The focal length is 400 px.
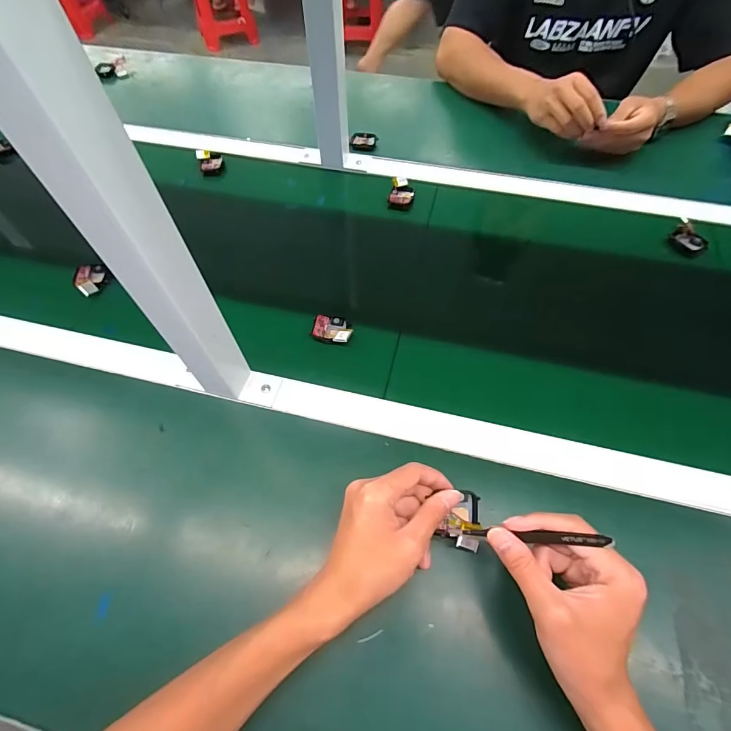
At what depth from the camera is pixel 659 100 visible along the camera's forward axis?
617 mm

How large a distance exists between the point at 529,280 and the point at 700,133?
1.186ft

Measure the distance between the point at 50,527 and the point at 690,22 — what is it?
49.38 inches

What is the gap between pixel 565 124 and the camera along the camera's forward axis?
0.62m

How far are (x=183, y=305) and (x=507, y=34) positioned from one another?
0.89 metres

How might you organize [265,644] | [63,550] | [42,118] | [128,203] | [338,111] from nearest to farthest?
[42,118]
[128,203]
[265,644]
[63,550]
[338,111]

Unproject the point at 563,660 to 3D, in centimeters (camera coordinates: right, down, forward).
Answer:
(13.3, 19.8, 26.6)

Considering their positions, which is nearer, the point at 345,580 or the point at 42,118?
the point at 42,118

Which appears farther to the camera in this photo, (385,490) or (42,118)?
(385,490)

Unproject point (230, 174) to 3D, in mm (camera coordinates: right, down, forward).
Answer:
(-227, -321, 668)

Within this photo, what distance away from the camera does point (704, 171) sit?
635 millimetres

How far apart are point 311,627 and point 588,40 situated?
1076 millimetres

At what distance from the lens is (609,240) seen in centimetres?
68.1

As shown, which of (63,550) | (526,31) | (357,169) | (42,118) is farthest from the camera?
(526,31)

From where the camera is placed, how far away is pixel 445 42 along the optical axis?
0.77 m

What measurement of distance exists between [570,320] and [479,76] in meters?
0.48

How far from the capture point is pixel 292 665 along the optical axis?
282 millimetres

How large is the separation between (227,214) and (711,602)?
68.8cm

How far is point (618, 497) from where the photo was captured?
1.289 ft

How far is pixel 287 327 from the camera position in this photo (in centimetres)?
48.3

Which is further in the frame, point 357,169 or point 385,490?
point 357,169

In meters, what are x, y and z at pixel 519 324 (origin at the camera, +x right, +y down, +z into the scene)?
(0.340, -0.090, 0.875)

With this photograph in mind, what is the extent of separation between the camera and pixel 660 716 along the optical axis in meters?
0.31
